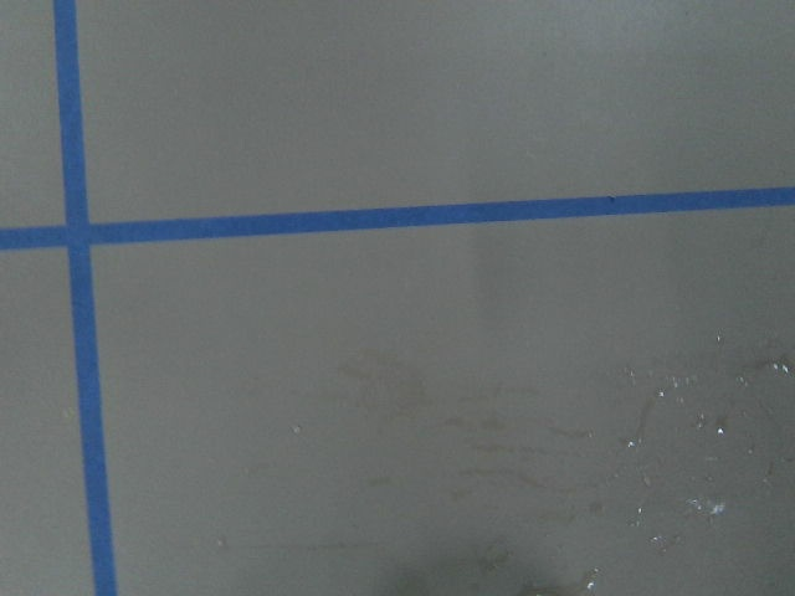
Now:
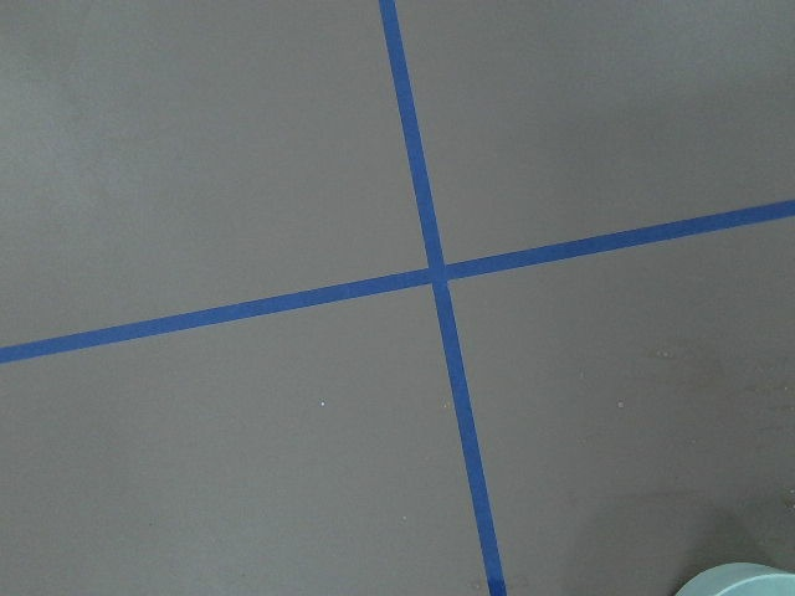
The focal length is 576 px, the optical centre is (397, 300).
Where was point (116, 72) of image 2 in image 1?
out of view
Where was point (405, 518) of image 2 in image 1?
out of view
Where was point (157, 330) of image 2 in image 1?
out of view
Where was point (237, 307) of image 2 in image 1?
out of view
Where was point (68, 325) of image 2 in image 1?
out of view
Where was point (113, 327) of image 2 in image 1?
out of view
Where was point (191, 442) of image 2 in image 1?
out of view
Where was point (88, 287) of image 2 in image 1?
out of view
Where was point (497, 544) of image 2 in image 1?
out of view
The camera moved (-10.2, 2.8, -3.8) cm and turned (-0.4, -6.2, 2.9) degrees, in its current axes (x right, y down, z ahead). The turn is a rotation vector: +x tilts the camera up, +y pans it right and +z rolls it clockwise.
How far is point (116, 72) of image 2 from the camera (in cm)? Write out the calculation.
Same point in image 1: out of view, so can't triangulate
Depth ≈ 37.9 cm
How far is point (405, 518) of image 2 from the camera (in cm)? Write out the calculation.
Same point in image 1: out of view, so can't triangulate
Depth ≈ 35.9 cm
